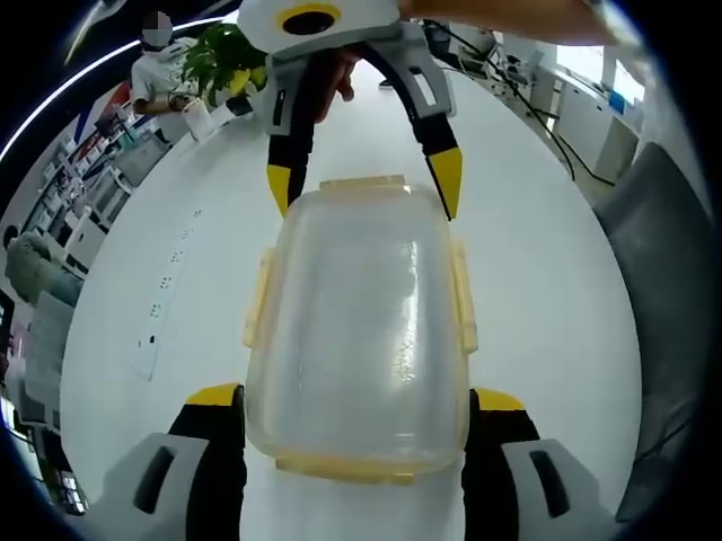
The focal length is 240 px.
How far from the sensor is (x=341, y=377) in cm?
9.6

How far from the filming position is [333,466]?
78mm

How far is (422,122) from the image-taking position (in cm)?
11.0

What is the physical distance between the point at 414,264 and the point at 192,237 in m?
0.324

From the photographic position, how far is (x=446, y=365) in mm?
94

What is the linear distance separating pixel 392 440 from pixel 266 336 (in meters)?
0.077

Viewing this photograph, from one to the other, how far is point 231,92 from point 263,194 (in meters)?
0.276

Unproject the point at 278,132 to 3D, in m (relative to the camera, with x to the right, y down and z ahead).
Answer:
(-0.053, -0.099, 0.132)

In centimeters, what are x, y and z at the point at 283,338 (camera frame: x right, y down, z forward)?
(-3.5, 2.8, 10.9)

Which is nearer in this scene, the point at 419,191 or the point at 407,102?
the point at 407,102

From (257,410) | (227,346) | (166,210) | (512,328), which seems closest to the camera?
(257,410)

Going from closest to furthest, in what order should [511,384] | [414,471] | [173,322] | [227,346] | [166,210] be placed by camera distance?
[414,471], [511,384], [227,346], [173,322], [166,210]

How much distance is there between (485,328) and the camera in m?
0.167

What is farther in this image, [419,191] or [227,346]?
[227,346]

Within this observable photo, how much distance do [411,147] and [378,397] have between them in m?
0.326

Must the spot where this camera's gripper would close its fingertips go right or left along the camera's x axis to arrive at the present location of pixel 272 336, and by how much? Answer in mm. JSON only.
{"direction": "left", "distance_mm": 39}

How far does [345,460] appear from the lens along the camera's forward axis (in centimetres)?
7.8

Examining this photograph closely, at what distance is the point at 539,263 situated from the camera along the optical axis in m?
0.183

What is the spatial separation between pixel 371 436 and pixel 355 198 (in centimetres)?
13.4

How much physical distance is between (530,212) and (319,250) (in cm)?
24.4

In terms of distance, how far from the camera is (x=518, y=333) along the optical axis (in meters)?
0.158

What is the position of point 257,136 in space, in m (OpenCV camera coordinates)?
(-0.218, -0.314, 0.425)

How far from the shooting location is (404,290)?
0.113m

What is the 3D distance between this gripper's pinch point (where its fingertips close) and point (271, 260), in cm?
7.9

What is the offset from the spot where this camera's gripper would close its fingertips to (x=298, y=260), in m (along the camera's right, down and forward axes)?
(-0.030, -0.061, 0.007)

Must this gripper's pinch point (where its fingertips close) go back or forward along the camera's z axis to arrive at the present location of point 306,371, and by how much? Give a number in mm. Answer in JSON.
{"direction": "back", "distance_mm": 25}

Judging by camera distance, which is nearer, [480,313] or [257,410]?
[257,410]
